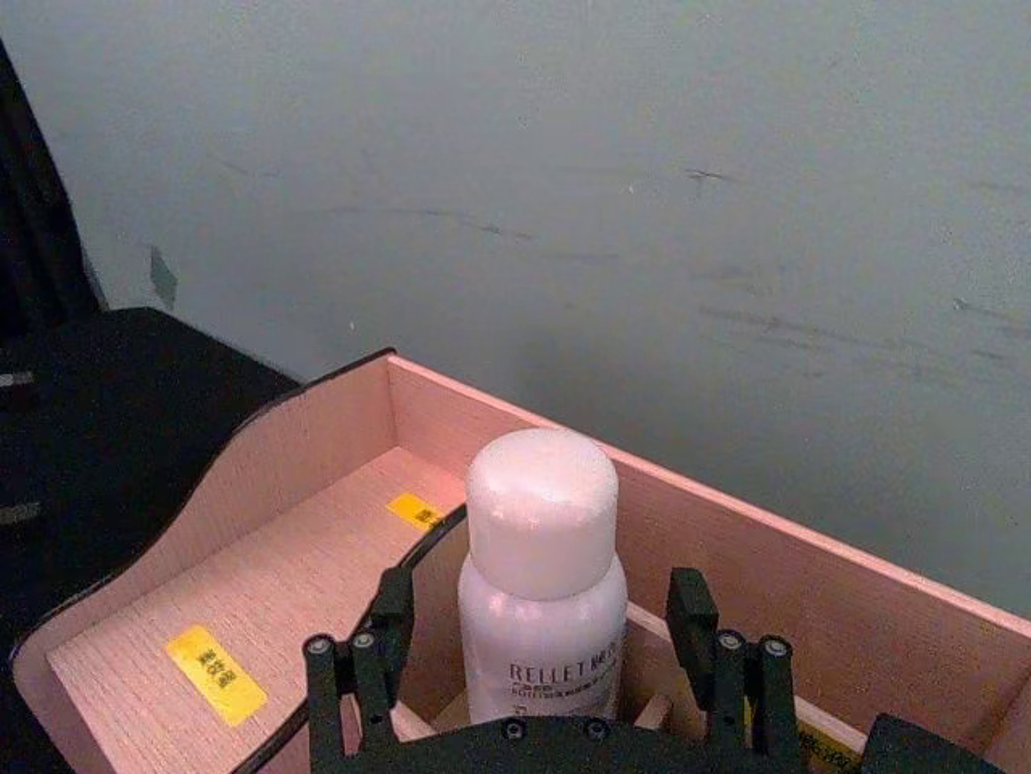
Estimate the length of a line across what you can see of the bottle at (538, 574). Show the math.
Real span: about 4.1 cm
Opposite edges: (460, 578), (623, 570)
Span in the image = sqrt((623 - 460)^2 + (578 - 570)^2) = 163 px
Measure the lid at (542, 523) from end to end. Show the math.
Real span: about 4.0 cm
Opposite edges: (542, 429), (542, 599)
Span in the image = 599 - 429 = 170 px
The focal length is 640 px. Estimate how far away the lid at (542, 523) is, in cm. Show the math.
Distance = focal length * real span / span in the image = 640 * 4.0 / 170 = 15.1 cm
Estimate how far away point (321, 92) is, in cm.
40.6
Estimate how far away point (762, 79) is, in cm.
24.2
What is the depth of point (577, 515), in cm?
13.7
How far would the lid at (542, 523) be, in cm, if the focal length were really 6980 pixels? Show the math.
Distance = focal length * real span / span in the image = 6980 * 4.0 / 170 = 164.2 cm
